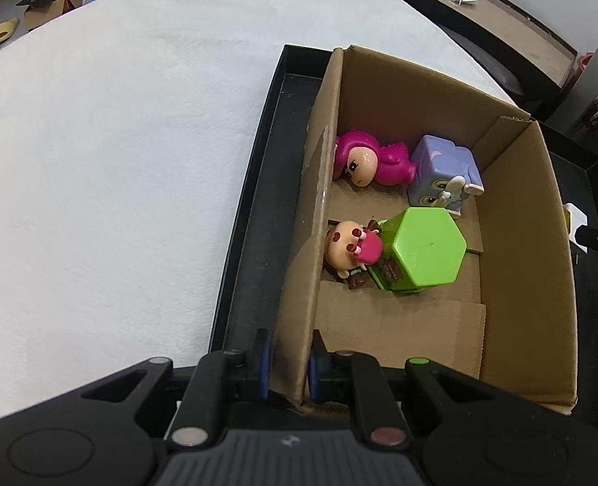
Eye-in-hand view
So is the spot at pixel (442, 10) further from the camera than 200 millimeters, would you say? Yep
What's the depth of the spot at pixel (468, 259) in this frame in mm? 243 millimeters
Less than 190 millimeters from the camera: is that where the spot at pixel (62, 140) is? Nope
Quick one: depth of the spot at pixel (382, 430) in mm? 60 millimeters
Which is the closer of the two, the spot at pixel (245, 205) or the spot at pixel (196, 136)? The spot at pixel (245, 205)
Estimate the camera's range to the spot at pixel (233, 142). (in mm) 267 millimeters
